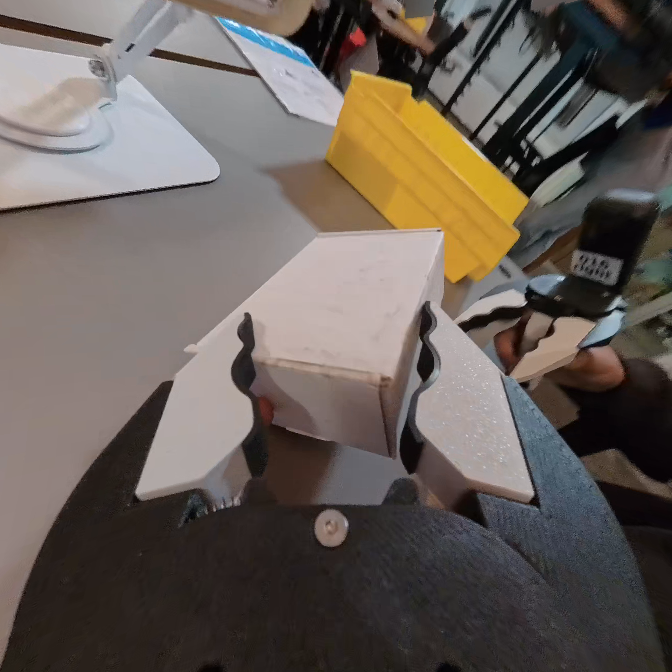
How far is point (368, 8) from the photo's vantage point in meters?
2.085

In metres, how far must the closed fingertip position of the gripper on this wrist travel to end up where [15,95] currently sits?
0.282

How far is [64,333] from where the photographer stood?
154mm

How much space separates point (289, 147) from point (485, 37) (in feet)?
2.933

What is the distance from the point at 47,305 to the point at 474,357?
0.218 m

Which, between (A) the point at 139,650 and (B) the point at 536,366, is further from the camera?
(B) the point at 536,366

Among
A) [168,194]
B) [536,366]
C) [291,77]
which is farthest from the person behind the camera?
[291,77]

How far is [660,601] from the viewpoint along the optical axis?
0.676 feet

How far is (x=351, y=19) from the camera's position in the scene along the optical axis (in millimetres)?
2385

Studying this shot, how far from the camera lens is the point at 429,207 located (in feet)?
1.210

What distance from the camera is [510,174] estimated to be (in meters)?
3.050

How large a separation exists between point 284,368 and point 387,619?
8.9 cm

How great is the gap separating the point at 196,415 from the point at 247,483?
2.3cm

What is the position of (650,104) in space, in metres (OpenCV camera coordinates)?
(1.306, -0.962, 1.170)

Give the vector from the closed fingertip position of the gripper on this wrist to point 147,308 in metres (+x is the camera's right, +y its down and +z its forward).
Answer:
(-0.122, -0.003, 0.030)

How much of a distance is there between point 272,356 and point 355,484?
12.1 cm

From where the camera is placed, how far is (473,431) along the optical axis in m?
0.072

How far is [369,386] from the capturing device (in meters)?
0.108

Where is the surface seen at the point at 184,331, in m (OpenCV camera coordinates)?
(-0.100, -0.003, 0.187)

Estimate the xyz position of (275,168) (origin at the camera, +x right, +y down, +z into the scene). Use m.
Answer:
(-0.073, -0.202, 0.341)

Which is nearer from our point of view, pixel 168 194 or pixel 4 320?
pixel 4 320

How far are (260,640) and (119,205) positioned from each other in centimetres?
26.9

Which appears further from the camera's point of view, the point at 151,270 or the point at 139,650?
the point at 151,270

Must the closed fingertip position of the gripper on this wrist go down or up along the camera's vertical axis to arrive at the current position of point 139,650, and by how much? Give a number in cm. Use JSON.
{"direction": "down", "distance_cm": 5.7}

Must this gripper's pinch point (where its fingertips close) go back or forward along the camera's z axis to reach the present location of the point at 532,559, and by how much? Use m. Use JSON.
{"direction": "back", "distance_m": 0.103}

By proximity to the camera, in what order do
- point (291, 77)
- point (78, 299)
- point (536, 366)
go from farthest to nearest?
point (291, 77), point (536, 366), point (78, 299)

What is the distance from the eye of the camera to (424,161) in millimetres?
342
